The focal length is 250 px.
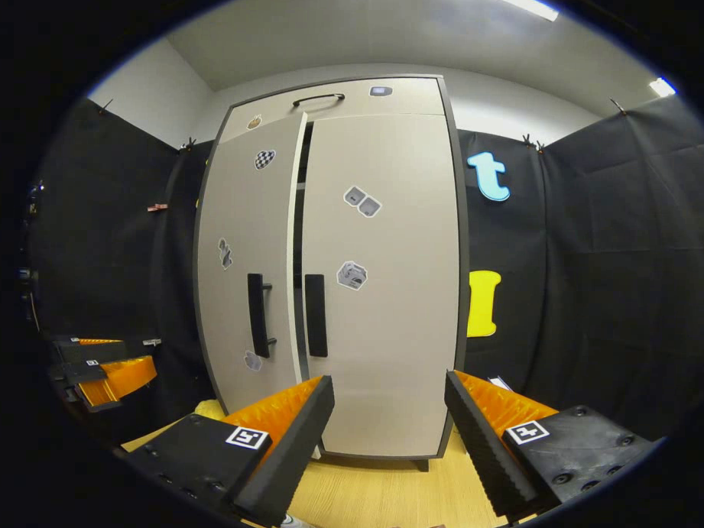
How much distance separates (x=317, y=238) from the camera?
0.36 meters

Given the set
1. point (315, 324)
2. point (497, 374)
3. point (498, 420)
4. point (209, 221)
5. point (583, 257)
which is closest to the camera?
point (498, 420)

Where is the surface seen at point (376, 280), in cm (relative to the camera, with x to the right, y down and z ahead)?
(3.5, 2.6, 35.2)

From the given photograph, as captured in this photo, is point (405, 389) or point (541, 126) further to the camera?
point (541, 126)

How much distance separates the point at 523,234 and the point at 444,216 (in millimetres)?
845

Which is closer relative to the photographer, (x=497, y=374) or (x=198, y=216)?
(x=198, y=216)

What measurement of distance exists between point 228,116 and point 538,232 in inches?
50.88

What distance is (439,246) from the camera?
0.35m

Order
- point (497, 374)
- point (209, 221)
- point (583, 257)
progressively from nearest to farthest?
point (209, 221) → point (583, 257) → point (497, 374)

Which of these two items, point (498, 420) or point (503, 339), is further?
point (503, 339)

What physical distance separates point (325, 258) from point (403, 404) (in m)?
0.31

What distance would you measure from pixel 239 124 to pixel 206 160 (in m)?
0.70

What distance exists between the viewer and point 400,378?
0.35m

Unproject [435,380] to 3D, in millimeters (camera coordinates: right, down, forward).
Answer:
(131, 218, 344)

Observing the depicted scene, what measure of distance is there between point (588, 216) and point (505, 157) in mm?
526

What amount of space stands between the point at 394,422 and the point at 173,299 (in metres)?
1.08

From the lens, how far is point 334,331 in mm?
354

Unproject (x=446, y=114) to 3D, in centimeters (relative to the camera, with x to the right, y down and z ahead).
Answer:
(17.1, -32.8, 36.4)

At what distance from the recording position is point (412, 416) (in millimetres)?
350

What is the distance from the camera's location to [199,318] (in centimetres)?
42.2

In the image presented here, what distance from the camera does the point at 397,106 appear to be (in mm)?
391

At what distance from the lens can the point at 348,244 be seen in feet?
1.17

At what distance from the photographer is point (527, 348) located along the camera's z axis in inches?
35.40
